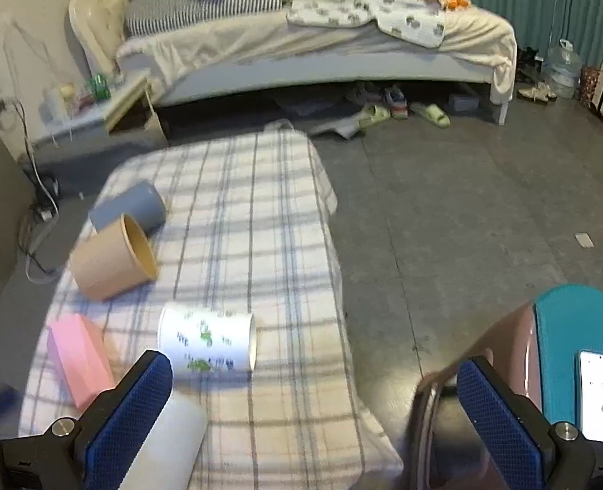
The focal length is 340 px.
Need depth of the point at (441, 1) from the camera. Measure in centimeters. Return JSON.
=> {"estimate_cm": 124.6}
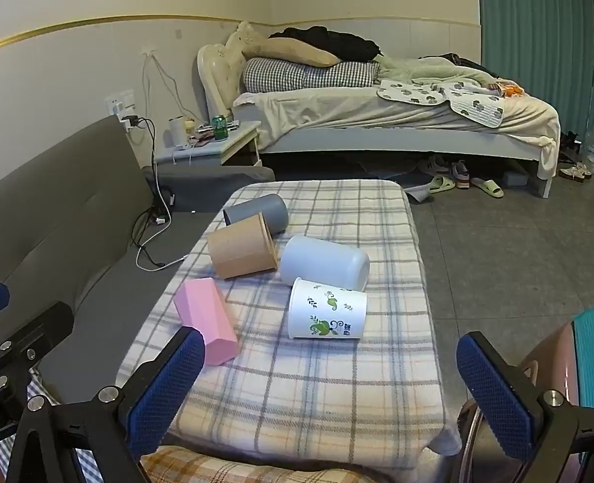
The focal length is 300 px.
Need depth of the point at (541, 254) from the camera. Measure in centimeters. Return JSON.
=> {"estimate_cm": 107.3}
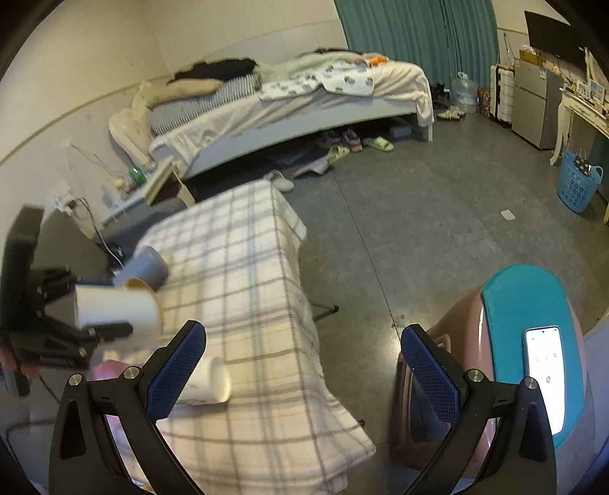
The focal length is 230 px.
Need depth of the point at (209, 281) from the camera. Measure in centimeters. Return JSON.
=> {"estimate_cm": 35.6}
